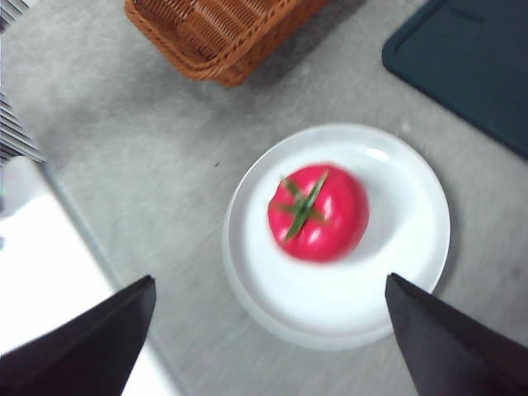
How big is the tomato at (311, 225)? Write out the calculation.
Actual size: about 7.6 cm
Edges: (296, 257), (341, 169)
Size in the image = sqrt((341 - 296)^2 + (257 - 169)^2) = 99 px
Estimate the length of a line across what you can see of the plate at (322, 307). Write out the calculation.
Actual size: about 19.6 cm
Edges: (254, 317), (416, 152)
Size in the image = sqrt((416 - 254)^2 + (317 - 152)^2) = 231 px
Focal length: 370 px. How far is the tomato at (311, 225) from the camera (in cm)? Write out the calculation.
Depth = focal length * actual size / size in the image = 370 * 7.6 / 99 = 28.4 cm
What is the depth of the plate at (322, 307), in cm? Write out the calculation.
Depth = focal length * actual size / size in the image = 370 * 19.6 / 231 = 31.4 cm
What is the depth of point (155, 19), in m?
0.452
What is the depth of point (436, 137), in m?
0.327
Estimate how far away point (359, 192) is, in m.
0.282
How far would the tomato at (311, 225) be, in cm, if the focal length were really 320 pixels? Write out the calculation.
Depth = focal length * actual size / size in the image = 320 * 7.6 / 99 = 24.6 cm
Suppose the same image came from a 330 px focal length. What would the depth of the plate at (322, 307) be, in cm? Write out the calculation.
Depth = focal length * actual size / size in the image = 330 * 19.6 / 231 = 28.0 cm
